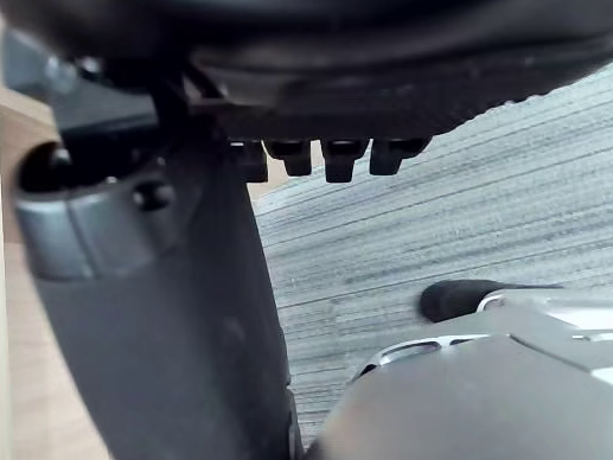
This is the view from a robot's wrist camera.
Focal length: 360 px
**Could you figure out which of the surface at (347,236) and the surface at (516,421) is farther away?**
the surface at (347,236)

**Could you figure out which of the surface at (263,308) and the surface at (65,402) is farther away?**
the surface at (65,402)

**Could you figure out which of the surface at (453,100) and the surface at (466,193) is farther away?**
the surface at (466,193)

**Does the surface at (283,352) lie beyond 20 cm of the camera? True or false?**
false

